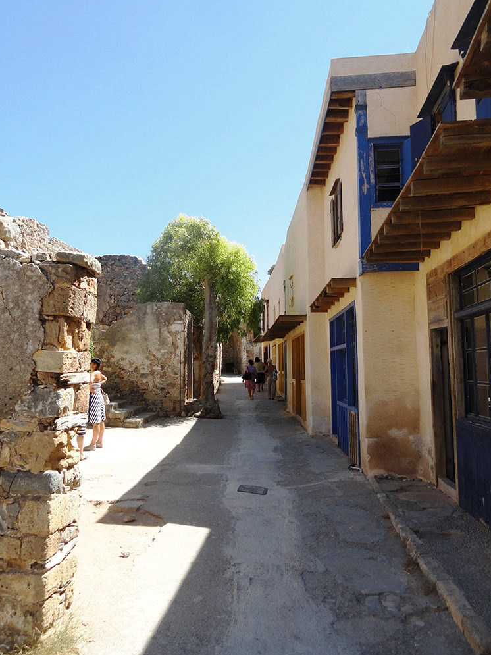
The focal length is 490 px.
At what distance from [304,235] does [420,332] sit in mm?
5589

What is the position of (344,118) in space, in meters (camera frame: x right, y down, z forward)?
(1.76, -3.72, 8.53)

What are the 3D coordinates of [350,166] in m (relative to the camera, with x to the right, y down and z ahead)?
(1.77, -2.73, 8.14)

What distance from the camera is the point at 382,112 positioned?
755cm

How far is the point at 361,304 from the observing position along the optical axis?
7.30 meters

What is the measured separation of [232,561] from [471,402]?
125 inches

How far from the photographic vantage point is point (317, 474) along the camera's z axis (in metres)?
7.47

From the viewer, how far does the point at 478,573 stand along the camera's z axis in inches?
161

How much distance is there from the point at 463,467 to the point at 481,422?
0.66 m

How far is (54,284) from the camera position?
3.32 m

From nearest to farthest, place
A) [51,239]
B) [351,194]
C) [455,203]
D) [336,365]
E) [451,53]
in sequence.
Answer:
1. [455,203]
2. [451,53]
3. [351,194]
4. [336,365]
5. [51,239]

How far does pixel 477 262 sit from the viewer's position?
527cm

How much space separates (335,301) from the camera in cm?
946

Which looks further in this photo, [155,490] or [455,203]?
[155,490]

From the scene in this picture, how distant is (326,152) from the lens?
972 cm

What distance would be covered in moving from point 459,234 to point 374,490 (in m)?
3.42

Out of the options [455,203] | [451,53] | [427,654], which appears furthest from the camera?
[451,53]

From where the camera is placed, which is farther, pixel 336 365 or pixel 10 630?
pixel 336 365

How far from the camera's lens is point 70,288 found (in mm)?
3345

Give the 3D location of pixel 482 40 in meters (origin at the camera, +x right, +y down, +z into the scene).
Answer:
(1.25, -1.52, 2.53)

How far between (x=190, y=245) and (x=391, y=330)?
940 centimetres

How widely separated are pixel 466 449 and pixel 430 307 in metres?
1.90

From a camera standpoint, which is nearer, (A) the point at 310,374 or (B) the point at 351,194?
(B) the point at 351,194
